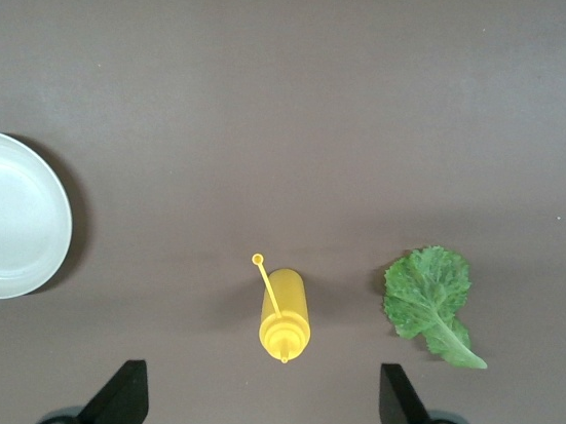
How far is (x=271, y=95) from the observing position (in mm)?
464

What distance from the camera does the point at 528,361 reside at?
0.522 m

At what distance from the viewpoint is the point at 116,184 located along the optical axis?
481 mm

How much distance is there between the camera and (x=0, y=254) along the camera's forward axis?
48.8cm

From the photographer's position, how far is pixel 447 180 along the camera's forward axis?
48.1 cm

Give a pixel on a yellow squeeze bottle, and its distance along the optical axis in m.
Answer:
(284, 316), 0.365 m

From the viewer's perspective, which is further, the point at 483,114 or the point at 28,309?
the point at 28,309

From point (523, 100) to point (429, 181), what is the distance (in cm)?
14.3

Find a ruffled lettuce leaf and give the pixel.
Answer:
[430,300]

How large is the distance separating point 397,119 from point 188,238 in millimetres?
289

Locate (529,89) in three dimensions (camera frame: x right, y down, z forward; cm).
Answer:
(29.1, -14.5, 46.4)

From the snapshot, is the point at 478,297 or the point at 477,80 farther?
the point at 478,297

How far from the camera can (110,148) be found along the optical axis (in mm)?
474

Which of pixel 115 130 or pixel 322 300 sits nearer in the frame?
pixel 115 130

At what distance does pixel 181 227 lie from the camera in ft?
1.606

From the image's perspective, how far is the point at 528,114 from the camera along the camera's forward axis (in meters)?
0.469

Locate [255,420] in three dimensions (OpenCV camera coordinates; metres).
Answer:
(-0.038, 0.288, 0.535)

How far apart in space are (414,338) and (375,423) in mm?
137

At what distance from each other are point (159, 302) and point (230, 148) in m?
0.215
